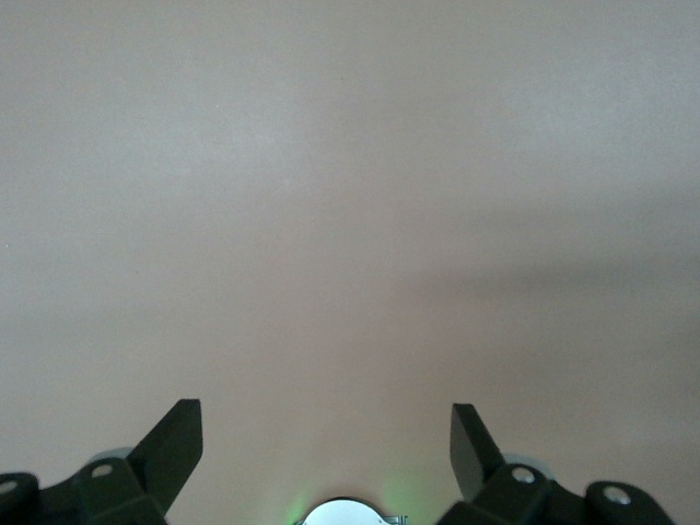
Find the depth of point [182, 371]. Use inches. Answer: The camera is 25.8 inches from point [182, 371].
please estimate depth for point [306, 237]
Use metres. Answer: 0.602 metres, roughly.
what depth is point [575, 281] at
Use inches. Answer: Somewhere near 23.7 inches.
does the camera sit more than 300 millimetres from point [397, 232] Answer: yes
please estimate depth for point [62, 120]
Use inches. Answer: Depth: 22.8 inches.
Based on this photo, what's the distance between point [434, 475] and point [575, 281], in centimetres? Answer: Roughly 37.4 centimetres.
